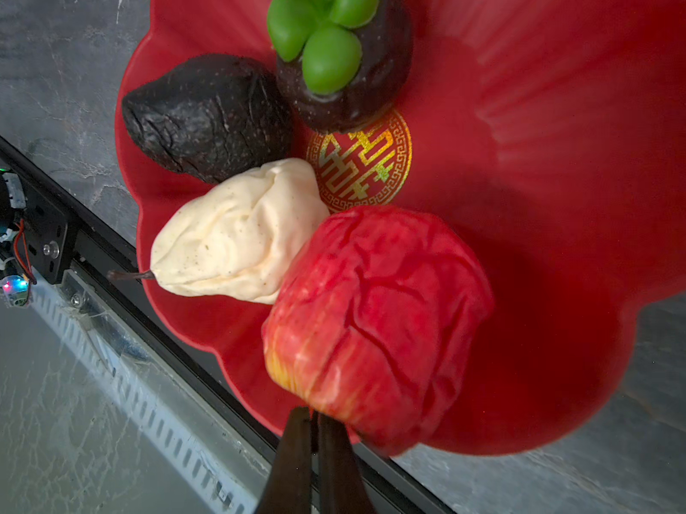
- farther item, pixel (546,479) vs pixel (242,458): pixel (242,458)
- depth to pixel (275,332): 89 mm
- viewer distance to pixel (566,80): 117 mm
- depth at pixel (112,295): 235 mm
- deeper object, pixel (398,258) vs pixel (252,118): pixel (252,118)
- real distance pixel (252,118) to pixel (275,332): 96 mm
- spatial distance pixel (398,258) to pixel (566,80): 94 mm
